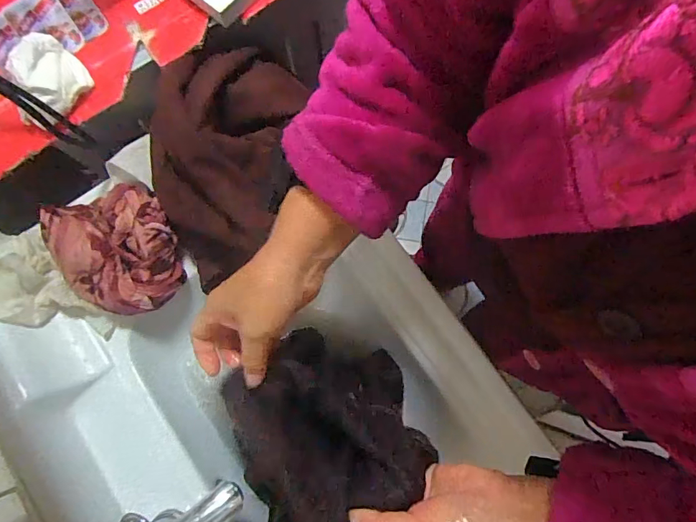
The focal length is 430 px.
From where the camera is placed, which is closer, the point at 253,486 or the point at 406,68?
the point at 406,68

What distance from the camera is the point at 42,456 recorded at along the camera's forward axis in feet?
1.577

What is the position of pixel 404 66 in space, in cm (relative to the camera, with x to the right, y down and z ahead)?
(3.6, -12.3, 27.3)

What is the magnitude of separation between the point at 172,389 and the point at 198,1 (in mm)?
477

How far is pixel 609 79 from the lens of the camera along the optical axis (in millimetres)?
136

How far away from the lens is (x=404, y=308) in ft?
1.793

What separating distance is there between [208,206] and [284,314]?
19.0 centimetres

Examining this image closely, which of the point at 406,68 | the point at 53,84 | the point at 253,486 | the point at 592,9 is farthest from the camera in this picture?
the point at 253,486

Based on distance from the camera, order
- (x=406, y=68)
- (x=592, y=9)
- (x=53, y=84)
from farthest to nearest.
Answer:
(x=53, y=84), (x=406, y=68), (x=592, y=9)

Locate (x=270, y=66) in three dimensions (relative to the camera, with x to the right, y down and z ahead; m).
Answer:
(-0.098, -0.246, 0.547)

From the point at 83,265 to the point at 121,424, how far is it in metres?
0.198

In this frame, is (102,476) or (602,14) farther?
(102,476)

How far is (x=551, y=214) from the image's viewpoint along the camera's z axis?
7.07 inches

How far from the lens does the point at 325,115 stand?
0.967 ft

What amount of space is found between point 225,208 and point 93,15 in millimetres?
301

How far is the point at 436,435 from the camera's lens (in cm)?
49.2

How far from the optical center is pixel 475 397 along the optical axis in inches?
19.88

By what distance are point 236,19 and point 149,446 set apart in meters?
0.520

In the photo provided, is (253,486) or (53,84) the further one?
(253,486)

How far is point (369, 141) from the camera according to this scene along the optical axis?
288 millimetres

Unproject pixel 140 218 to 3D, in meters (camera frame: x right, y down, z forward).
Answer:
(-0.237, -0.048, 0.493)

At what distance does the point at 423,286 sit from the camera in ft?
1.799

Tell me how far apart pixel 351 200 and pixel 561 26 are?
17.5cm
